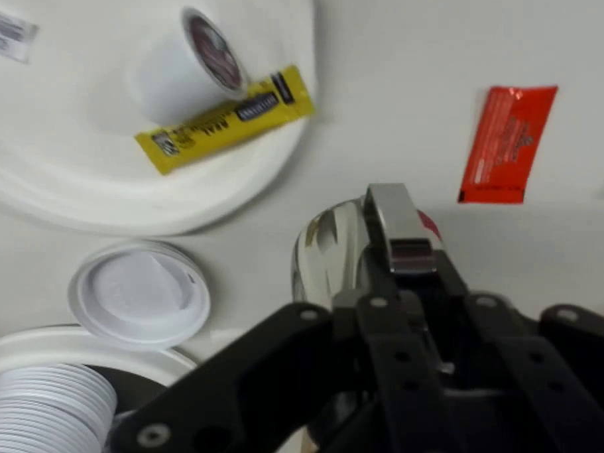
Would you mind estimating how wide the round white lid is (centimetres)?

9.6 cm

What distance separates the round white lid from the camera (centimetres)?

34.9 cm

